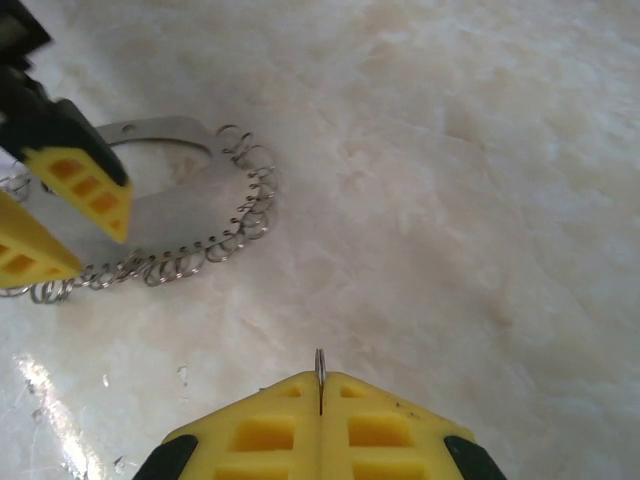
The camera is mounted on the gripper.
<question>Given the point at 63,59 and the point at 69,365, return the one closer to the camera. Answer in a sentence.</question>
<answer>The point at 69,365 is closer to the camera.</answer>
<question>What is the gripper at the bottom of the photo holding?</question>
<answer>It is pinching a small, thin metal piece, which looks like a wire ring, between its yellow fingertips.</answer>
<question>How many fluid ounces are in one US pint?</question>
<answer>There are 16 US fluid ounces in one US pint.</answer>
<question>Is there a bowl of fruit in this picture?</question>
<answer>No, there is no bowl of fruit in the picture.</answer>
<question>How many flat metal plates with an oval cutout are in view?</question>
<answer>There is one flat metal plate with an oval cutout.</answer>
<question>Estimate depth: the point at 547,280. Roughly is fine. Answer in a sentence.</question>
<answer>It's about 253 mm away.</answer>
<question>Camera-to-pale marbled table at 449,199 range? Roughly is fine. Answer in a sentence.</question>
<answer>That's 274 mm.</answer>
